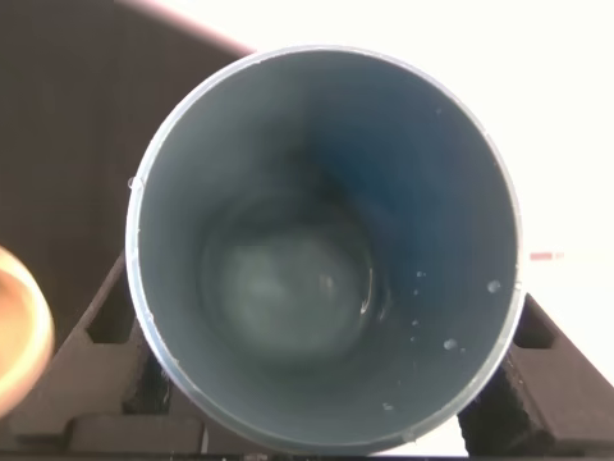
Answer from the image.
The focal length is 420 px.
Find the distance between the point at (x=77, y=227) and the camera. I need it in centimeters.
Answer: Looks like 29.6 cm.
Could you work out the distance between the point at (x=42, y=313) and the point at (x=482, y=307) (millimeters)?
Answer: Around 202 mm, point to point.
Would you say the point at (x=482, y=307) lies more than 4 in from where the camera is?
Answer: no
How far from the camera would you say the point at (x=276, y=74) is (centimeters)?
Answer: About 7.8 cm from the camera.
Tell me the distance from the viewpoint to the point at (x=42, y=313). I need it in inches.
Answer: Roughly 7.7 in.
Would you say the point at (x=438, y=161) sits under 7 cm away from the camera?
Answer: no
